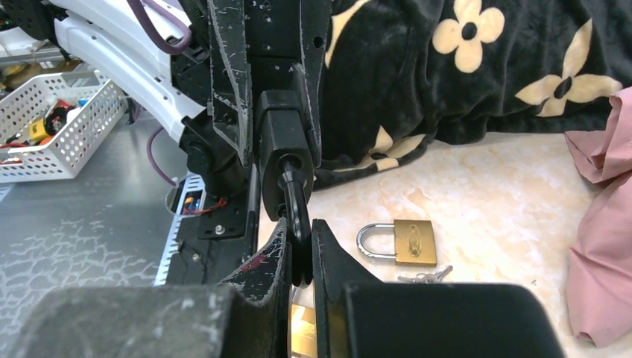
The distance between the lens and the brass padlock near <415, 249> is 16.1 inches.
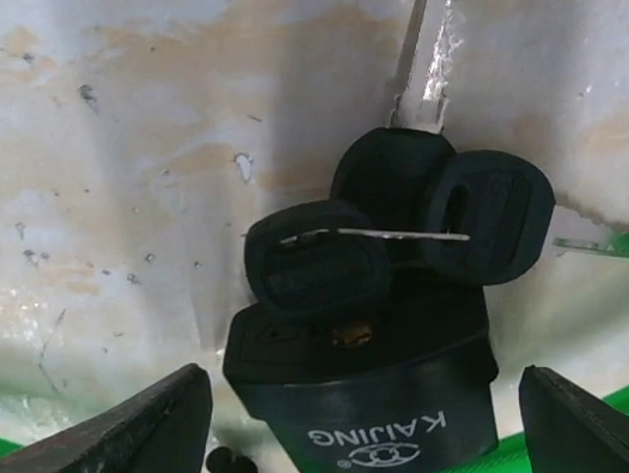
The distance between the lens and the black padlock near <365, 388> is 5.0 inches.
